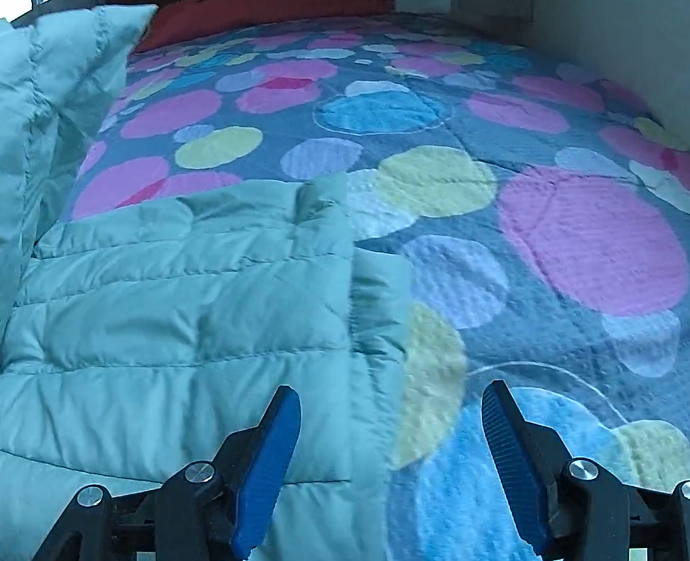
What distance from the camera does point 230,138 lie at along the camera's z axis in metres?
0.412

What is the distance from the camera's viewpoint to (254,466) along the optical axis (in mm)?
79

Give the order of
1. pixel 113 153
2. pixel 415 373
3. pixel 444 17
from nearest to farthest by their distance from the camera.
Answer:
pixel 415 373 < pixel 113 153 < pixel 444 17

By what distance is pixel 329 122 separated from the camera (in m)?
0.418

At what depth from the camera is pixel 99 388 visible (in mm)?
163

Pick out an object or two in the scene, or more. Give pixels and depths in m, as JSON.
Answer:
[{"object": "bed", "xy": [583, 248], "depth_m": 0.245}, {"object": "pale green puffer jacket", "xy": [179, 314], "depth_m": 0.192}, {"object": "red pillow", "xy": [270, 11], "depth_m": 1.123}]

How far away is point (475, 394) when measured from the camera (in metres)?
0.184

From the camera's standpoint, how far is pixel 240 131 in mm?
425

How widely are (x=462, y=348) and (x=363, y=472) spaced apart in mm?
90

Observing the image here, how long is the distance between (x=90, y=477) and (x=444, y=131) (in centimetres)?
40.4

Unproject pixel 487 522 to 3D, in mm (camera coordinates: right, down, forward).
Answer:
(58, 103, 139)

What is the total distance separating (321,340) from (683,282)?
25.9 cm

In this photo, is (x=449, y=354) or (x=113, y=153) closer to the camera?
(x=449, y=354)

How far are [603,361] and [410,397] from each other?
11.1cm

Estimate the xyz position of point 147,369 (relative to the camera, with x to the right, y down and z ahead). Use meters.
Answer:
(-0.094, 0.041, 0.169)

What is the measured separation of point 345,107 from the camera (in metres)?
0.450

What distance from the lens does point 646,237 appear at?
24.9 centimetres

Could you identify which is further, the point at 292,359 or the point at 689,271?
the point at 689,271
